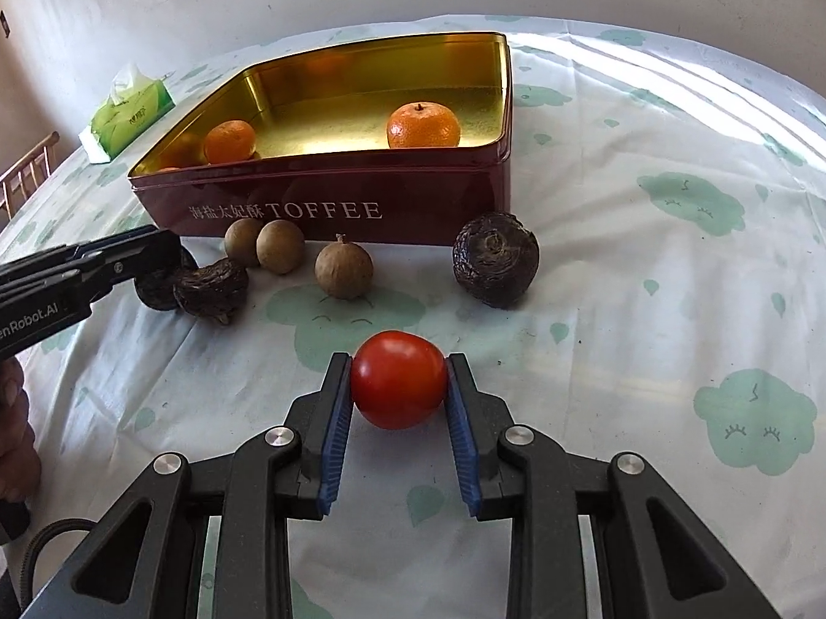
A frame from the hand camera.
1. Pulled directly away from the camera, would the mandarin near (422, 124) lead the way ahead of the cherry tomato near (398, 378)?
Yes.
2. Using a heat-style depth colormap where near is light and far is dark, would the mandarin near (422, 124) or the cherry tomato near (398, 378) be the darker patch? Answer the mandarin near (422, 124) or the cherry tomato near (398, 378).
The mandarin.
